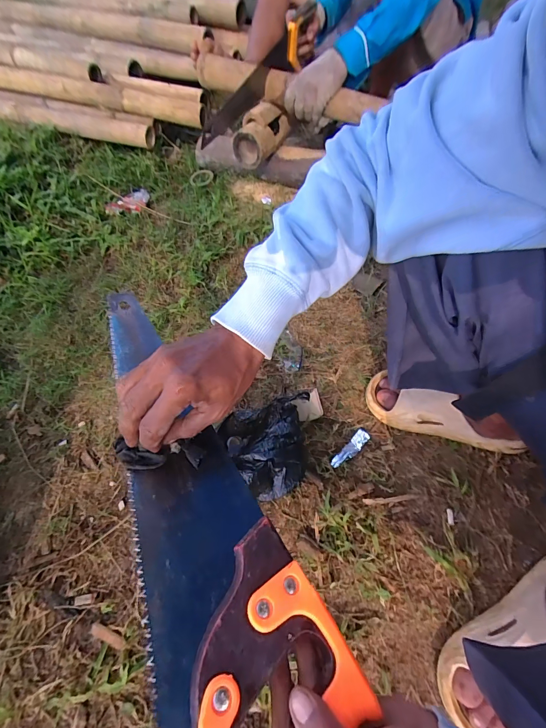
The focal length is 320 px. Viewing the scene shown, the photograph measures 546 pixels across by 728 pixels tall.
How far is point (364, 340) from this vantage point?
65.2 cm

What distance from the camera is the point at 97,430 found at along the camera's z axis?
577mm

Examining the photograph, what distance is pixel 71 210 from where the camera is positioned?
2.789 feet

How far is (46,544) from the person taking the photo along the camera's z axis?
1.595 feet

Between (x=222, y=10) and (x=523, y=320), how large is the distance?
5.555 feet

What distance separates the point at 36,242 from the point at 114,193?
30.1 centimetres

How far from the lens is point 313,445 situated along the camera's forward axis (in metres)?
0.550

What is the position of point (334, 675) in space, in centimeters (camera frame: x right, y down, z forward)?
(4.3, 21.6, 22.4)

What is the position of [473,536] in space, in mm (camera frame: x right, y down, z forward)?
(292, 251, 469)

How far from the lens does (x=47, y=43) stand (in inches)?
48.42

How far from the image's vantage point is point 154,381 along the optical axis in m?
0.259

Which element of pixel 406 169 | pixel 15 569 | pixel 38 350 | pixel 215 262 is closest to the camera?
pixel 406 169

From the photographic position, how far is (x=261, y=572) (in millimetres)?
254

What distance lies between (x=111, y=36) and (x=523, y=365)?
1734mm

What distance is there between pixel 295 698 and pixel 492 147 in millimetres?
378

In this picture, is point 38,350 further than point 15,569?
Yes

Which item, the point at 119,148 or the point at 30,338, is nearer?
the point at 30,338

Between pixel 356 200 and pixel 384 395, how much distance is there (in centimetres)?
35.8

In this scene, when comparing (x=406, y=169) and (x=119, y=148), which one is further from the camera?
(x=119, y=148)

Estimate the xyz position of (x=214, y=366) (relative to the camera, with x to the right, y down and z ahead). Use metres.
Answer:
(-0.048, 0.002, 0.269)

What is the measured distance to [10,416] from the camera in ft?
1.942

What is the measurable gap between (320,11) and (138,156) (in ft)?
2.011

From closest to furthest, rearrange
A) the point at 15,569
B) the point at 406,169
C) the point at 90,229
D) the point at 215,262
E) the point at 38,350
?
the point at 406,169 < the point at 15,569 < the point at 38,350 < the point at 215,262 < the point at 90,229
